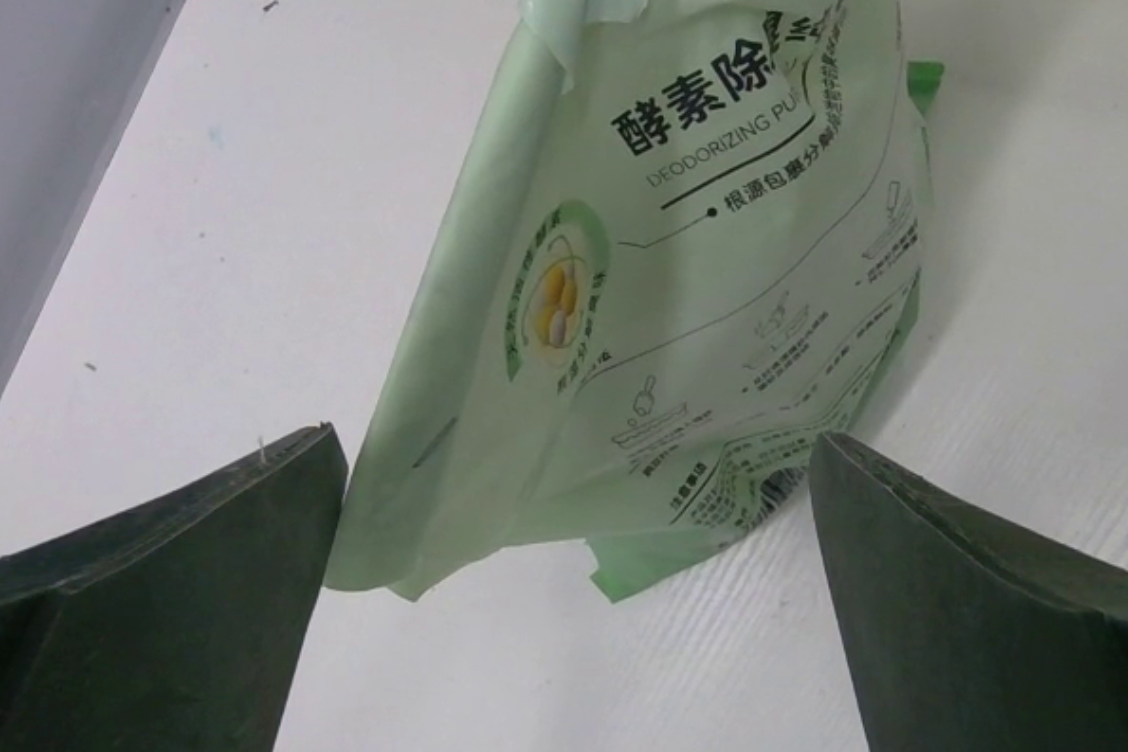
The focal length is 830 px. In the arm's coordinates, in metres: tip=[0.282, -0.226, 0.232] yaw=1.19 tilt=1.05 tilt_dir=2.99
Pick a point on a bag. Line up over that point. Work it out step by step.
Bag: at (662, 315)
Going straight down, the gripper lands at: (754, 446)
Gap right in the picture ≈ -0.011 m
Gap up in the picture ≈ 0.036 m
Picture right, in the arm's axes = (cos(yaw), sin(yaw)) = (cos(1.19), sin(1.19)) = (0.372, 0.928)
Picture up, in the arm's axes = (-sin(yaw), cos(yaw)) = (-0.928, 0.372)
Move = gap right * picture right + gap up * picture up = -0.011 * (0.372, 0.928) + 0.036 * (-0.928, 0.372) = (-0.037, 0.003) m
Target = tip + move = (0.282, -0.226) + (-0.037, 0.003) = (0.245, -0.223) m
Distance to move = sqrt((-0.037)^2 + 0.003^2) = 0.037 m
Lined up before the move (within 0.02 m)? 0.037 >= 0.02, so no
